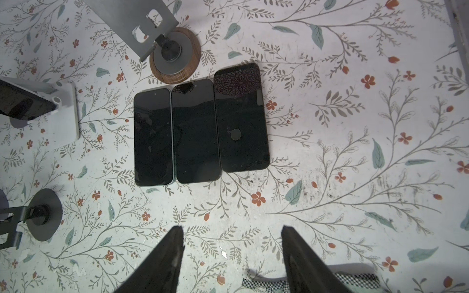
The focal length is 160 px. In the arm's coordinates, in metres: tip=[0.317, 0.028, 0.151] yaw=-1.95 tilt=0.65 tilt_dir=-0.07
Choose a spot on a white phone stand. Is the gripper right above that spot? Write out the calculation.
White phone stand: at (65, 111)
Spot straight below the gripper: (253, 196)
Error right in the image ≈ -0.350 m
Error up in the image ≈ 0.135 m
Image right, in the arm's axes = (cos(yaw), sin(yaw)) = (cos(-1.95), sin(-1.95)) = (-0.370, -0.929)
Image up, in the arm's axes = (-sin(yaw), cos(yaw)) = (0.929, -0.370)
Move = error right × image right + error up × image up = -0.350 × (-0.370, -0.929) + 0.135 × (0.929, -0.370) = (0.255, 0.275) m
New position = tip + move = (0.317, 0.028) + (0.255, 0.275) = (0.572, 0.303) m
Length of the move = √(0.255² + 0.275²) = 0.375 m
Lined up (within 0.02 m)? 0.375 ≥ 0.02, so no
